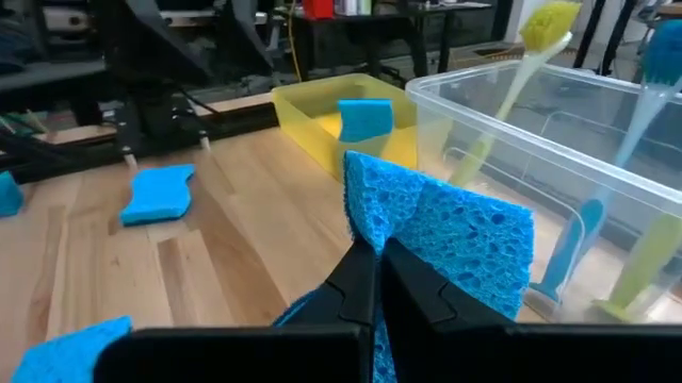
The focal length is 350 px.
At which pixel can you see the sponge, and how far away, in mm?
(442, 239), 102 mm

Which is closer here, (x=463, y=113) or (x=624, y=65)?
(x=463, y=113)

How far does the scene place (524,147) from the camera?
0.229 m

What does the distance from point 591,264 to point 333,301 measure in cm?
24.2

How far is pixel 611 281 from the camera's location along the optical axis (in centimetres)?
22.8

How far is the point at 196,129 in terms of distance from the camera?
1.765ft

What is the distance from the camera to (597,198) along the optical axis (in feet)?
0.687

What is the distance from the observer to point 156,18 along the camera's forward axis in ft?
0.754

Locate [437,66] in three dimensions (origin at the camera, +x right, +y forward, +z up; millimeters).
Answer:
(845, 3252, 1178)

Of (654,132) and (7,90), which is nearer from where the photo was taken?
(654,132)

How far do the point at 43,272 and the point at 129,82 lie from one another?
0.877 feet

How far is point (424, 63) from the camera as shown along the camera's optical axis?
2949 mm

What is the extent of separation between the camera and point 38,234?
372 mm

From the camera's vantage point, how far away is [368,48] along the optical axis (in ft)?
9.661

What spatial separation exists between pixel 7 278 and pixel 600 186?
1.609 ft

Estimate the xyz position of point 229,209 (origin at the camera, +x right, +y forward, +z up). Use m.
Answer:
(-0.141, 0.411, -0.022)

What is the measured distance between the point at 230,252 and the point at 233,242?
16 millimetres

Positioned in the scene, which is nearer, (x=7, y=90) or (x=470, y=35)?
(x=7, y=90)
